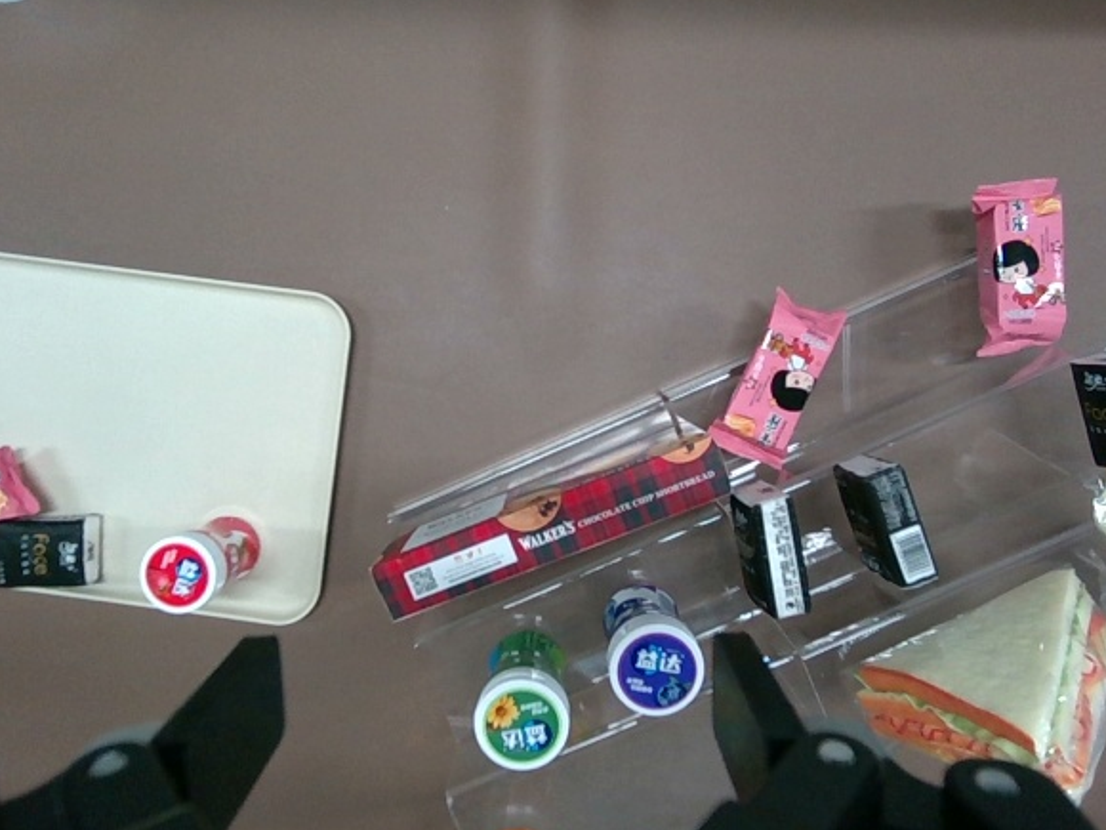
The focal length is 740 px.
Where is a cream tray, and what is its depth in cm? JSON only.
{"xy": [113, 378], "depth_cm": 58.7}
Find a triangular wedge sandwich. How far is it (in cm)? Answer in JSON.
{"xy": [1000, 682], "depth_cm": 36.2}
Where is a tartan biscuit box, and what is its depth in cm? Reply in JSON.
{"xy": [553, 533], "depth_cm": 47.6}
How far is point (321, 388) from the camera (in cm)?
58.5
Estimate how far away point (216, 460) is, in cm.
58.7
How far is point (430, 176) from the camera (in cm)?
58.4
